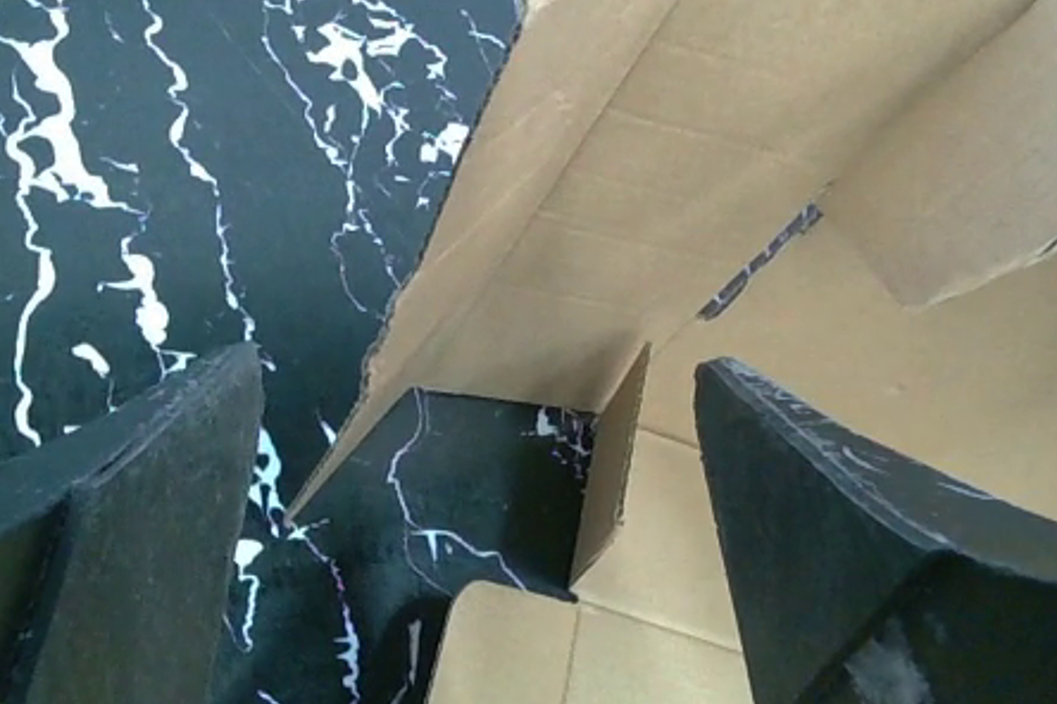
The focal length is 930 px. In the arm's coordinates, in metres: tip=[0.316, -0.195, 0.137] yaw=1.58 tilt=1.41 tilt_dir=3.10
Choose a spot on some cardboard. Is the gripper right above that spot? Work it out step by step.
Cardboard: pixel (1010, 300)
Where the gripper would land: (332, 553)
Gap right in the picture ≈ 0.142 m
Gap up in the picture ≈ 0.050 m
Picture right, in the arm's axes = (cos(yaw), sin(yaw)) = (cos(1.58), sin(1.58)) = (-0.009, 1.000)
Picture up, in the arm's axes = (-sin(yaw), cos(yaw)) = (-1.000, -0.009)
Move = gap right × picture right + gap up × picture up = 0.142 × (-0.009, 1.000) + 0.050 × (-1.000, -0.009) = (-0.051, 0.142) m
New position = tip + move = (0.316, -0.195) + (-0.051, 0.142) = (0.265, -0.053) m
Length of the move = √((-0.051)² + 0.142²) = 0.151 m
Lined up (within 0.02 m)? 0.151 ≥ 0.02, so no
